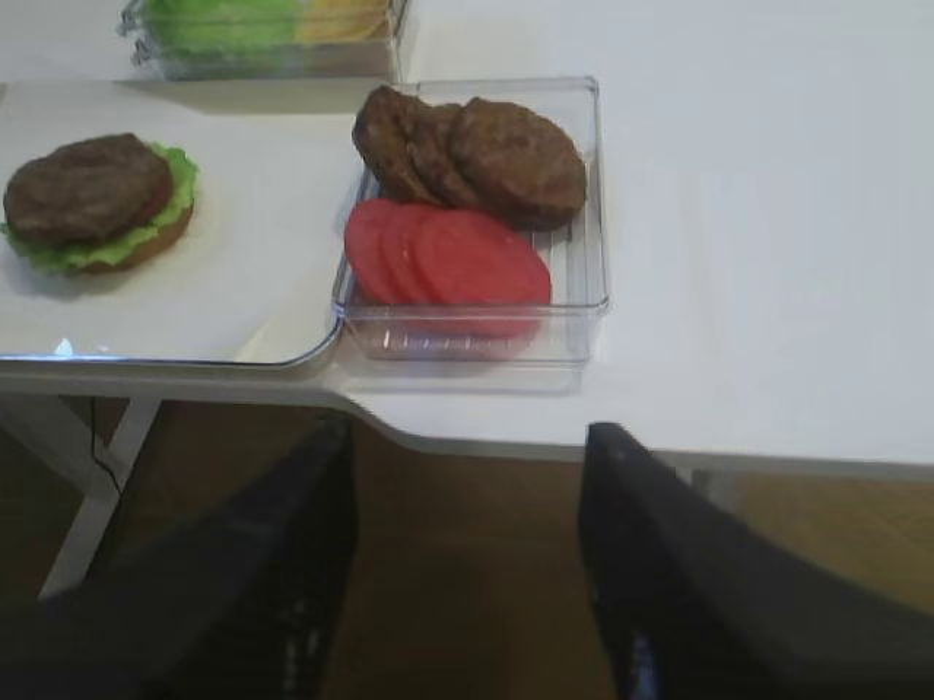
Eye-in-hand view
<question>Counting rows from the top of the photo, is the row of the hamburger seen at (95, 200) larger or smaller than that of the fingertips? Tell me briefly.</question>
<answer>The row number is smaller for the hamburger seen at (95, 200).</answer>
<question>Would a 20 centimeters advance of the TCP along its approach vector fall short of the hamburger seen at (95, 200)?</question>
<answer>Yes.</answer>
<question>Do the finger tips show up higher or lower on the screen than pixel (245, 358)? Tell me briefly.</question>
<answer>In the image, the finger tips appear lower than pixel (245, 358).</answer>
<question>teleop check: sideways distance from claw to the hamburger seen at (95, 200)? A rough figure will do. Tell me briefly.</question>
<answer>Maybe 21 centimeters left.</answer>
